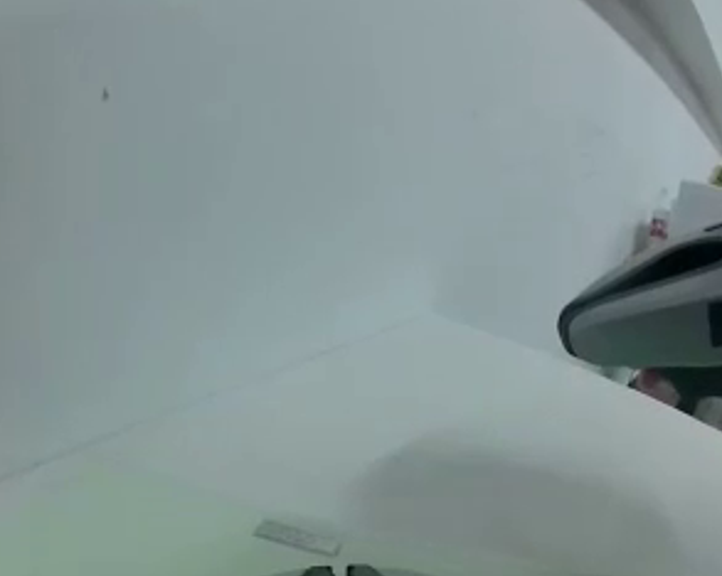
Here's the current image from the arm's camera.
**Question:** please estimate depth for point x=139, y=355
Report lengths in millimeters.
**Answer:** 295 mm

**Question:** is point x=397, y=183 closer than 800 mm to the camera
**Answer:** Yes

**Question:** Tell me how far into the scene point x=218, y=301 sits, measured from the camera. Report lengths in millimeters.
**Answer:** 337 mm

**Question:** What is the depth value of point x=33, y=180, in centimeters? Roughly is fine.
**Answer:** 23 cm

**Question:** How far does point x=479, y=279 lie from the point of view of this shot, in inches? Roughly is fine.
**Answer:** 23 in

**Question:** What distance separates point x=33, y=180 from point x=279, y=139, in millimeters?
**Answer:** 212 mm

